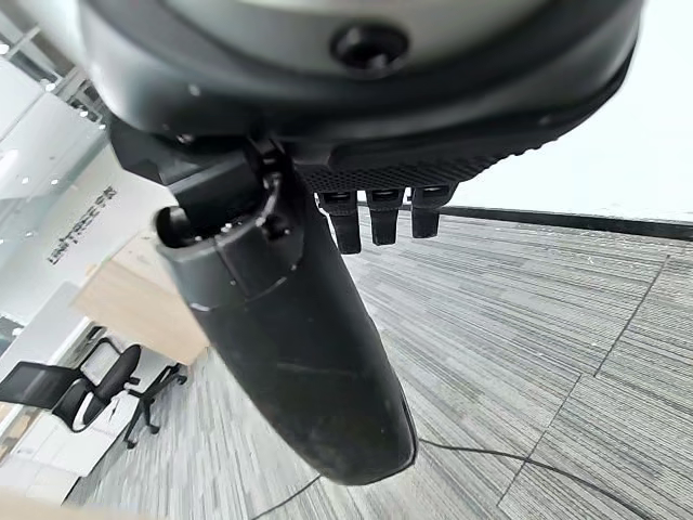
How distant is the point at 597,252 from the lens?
762 mm

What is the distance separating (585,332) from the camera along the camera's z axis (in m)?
0.688

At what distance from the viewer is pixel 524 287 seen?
84.9cm

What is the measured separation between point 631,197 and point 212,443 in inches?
69.93

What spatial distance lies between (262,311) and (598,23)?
0.072 metres

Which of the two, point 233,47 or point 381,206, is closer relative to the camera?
point 233,47

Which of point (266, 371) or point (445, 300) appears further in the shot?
point (445, 300)

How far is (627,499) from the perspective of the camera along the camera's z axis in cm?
49.9

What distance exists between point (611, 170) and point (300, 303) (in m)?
1.006

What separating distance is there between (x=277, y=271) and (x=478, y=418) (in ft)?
2.671

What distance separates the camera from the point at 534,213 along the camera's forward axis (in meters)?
0.977

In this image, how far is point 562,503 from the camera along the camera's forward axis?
0.555 m

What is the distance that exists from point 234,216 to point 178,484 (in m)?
1.925

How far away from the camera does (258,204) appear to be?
0.205 ft

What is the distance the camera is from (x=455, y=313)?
3.130 ft

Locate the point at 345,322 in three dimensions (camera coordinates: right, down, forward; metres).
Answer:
(0.000, 0.012, 0.079)

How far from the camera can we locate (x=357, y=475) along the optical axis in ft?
0.314

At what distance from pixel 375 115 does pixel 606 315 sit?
2.726 feet

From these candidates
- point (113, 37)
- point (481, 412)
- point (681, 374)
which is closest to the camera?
point (113, 37)

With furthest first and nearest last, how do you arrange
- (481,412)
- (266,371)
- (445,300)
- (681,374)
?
(445,300) → (481,412) → (681,374) → (266,371)

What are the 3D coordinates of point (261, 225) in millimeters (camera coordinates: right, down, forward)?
(-15, -8, 61)

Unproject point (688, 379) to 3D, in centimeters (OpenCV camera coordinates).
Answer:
(56.3, 17.8, 52.8)

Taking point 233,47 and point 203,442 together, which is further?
point 203,442
